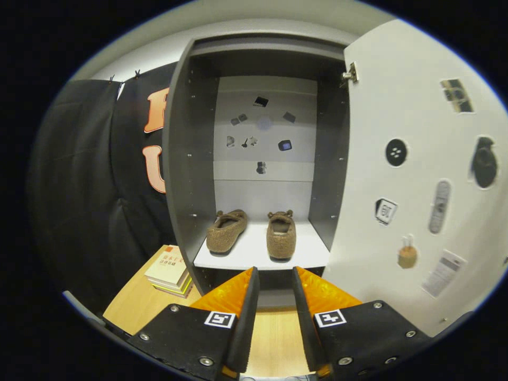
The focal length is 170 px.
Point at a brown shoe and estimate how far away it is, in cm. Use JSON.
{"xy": [282, 224], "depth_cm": 45.9}
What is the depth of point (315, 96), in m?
0.511
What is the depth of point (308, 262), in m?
0.387
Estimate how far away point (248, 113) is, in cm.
52.2
